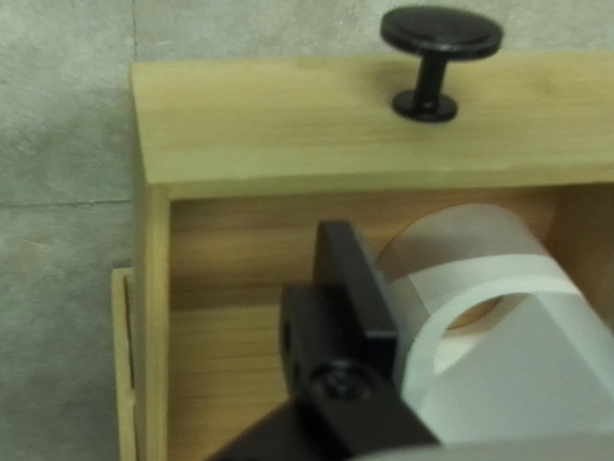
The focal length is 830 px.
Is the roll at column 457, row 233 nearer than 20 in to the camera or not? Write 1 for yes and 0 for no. 1
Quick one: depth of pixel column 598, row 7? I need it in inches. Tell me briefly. Maybe 14.3 in.
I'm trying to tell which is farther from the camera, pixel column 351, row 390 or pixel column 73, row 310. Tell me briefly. Pixel column 73, row 310, by depth.
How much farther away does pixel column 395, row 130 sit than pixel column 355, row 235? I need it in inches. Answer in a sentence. That's about 3.0 in.
